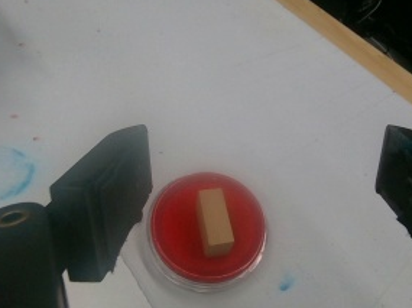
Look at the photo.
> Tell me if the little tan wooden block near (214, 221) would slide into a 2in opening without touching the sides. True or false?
true
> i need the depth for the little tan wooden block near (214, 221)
18.4cm
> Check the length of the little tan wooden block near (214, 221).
4.0cm
